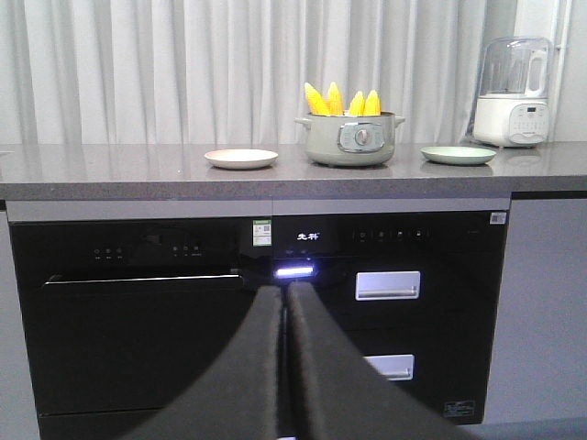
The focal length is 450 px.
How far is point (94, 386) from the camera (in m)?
1.11
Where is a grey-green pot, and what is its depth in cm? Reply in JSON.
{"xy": [349, 144], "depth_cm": 116.5}
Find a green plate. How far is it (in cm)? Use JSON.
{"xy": [458, 156], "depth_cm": 120.3}
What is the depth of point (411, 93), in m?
1.64
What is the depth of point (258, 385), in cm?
7.2
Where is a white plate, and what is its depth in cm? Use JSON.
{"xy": [240, 159], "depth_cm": 117.9}
